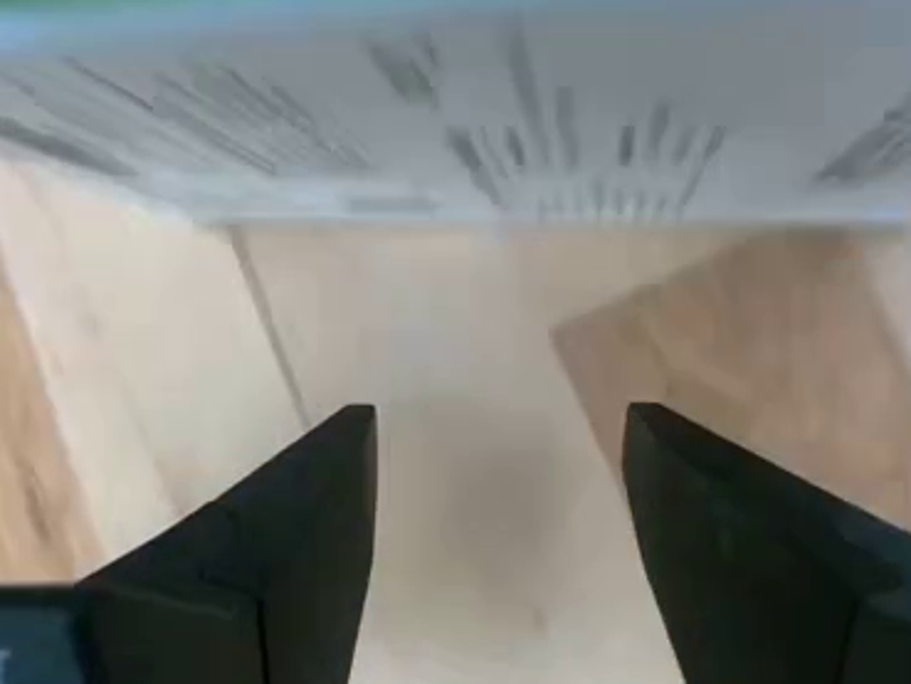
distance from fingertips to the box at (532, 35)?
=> 6.7 cm in a straight line.
